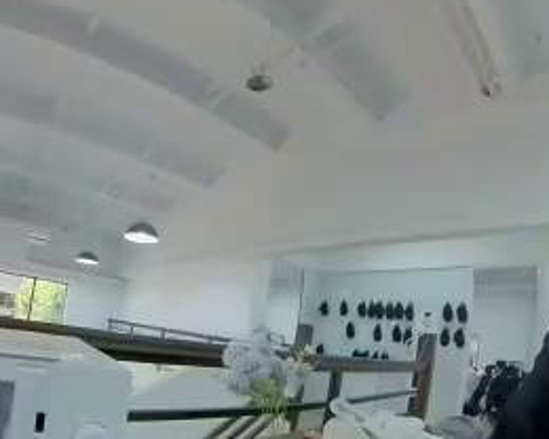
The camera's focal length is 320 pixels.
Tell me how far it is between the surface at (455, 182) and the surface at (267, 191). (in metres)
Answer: 2.371 m.
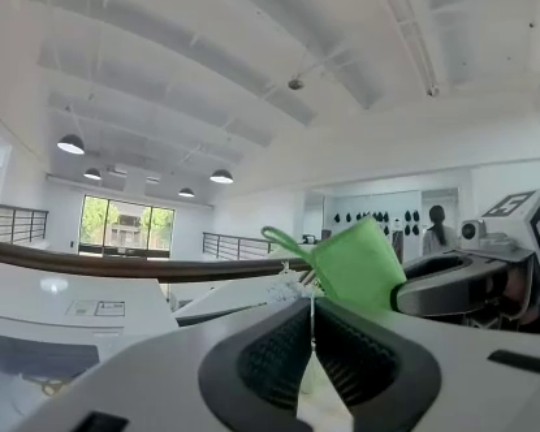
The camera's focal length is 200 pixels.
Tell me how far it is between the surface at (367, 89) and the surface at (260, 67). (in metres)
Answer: 1.821 m.
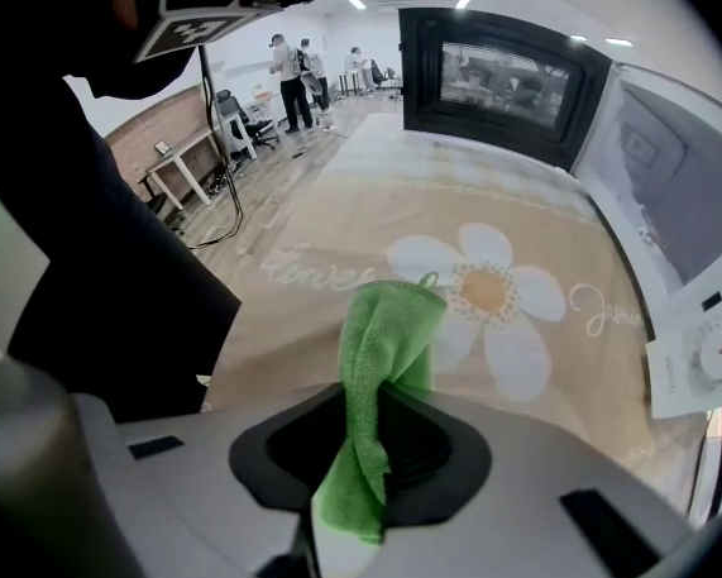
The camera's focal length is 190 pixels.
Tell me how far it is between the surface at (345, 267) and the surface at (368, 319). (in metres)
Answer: 0.082 m.
